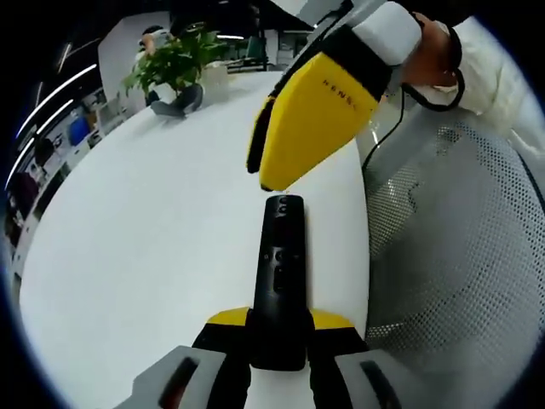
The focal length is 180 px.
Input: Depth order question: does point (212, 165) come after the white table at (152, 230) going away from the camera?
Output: yes
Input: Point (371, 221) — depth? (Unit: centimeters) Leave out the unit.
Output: 18.4
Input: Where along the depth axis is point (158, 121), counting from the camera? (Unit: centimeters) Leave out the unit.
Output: 43.0
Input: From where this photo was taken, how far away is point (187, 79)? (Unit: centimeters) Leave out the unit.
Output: 38.0
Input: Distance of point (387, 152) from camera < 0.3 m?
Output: yes
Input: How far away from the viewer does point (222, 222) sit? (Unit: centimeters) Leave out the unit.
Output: 17.8
